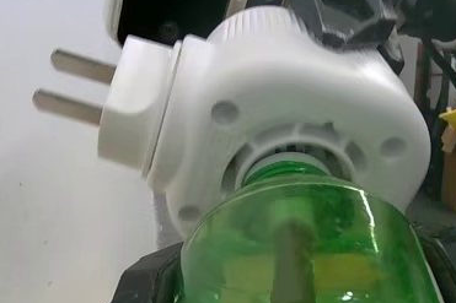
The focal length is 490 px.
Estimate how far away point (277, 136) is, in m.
0.104
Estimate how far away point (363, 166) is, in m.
0.112
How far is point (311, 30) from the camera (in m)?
0.109
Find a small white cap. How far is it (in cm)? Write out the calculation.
Pixel: (130, 122)
Opposite edges: (107, 97), (164, 112)
Size in the image = √((164 - 107)² + (112 - 97)²) = 59 px
Physical size ≈ 1.2 cm
Distance = focal length × physical size / size in the image = 490 × 1.2 / 59 = 10.0 cm
